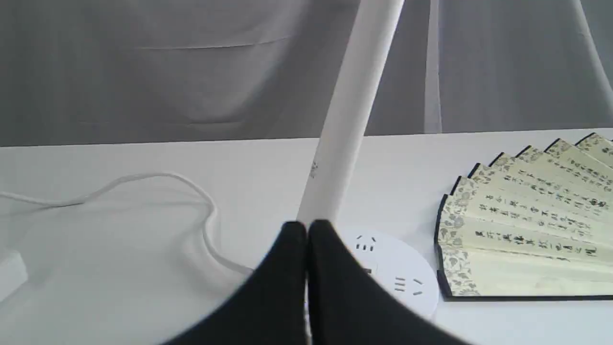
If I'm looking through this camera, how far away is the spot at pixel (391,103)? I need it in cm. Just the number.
137.0
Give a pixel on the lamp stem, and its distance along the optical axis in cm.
(345,130), 30.0 cm
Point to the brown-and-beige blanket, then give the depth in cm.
Not in frame
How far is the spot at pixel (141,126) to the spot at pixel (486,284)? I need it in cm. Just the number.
132.8
